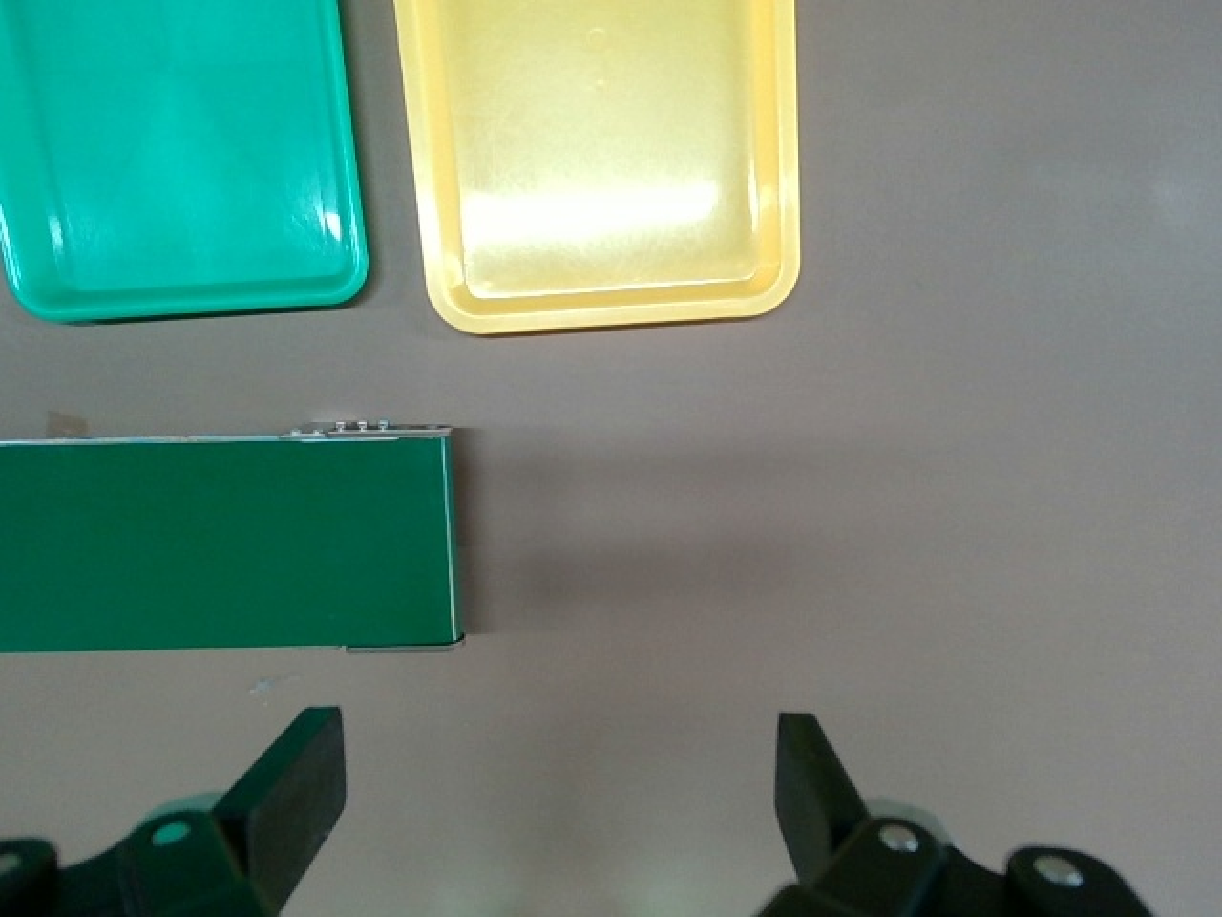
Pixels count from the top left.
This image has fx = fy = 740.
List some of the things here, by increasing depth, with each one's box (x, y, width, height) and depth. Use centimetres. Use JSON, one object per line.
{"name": "green plastic tray", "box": [0, 424, 462, 227], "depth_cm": 51.1}
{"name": "green plastic tray", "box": [0, 0, 367, 321], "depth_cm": 52.2}
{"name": "yellow plastic tray", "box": [395, 0, 405, 334], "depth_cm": 53.1}

